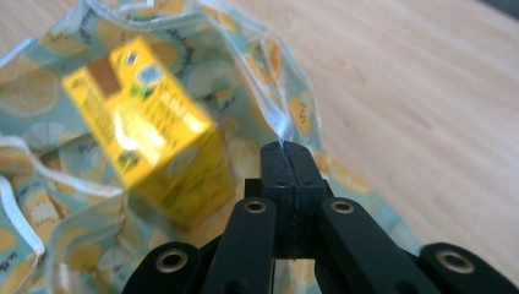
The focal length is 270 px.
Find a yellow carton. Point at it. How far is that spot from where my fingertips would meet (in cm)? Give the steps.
Where the fingertips would meet: at (279, 167), depth ≈ 11.2 cm
Yellow carton: at (157, 135), depth ≈ 10.1 cm
Forward = object depth - fingertip depth = 10.1 - 11.2 = -1.1 cm
Right of the fingertips ≈ -4.8 cm
Down from the fingertips ≈ -1.3 cm
Total distance = sqrt(forward^2 + right^2 + down^2) = sqrt((-1.1)^2 + (-4.8)^2 + (-1.3)^2) = 5.1 cm
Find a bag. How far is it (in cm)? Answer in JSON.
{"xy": [53, 163], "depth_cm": 19.4}
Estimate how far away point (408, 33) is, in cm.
27.4
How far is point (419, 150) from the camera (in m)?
0.217
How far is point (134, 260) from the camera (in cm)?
17.3
